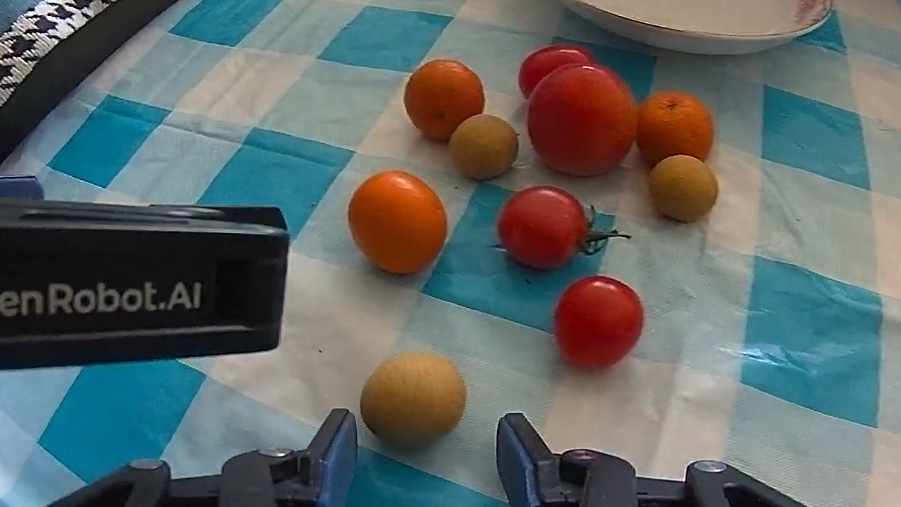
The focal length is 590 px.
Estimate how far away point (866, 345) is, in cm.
16.2
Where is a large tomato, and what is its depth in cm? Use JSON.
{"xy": [581, 120], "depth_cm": 20.2}
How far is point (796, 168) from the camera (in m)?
0.212
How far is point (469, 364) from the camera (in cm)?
18.5
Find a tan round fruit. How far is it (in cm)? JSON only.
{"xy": [413, 398], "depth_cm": 15.2}
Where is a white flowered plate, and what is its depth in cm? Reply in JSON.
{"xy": [806, 17], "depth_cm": 23.3}
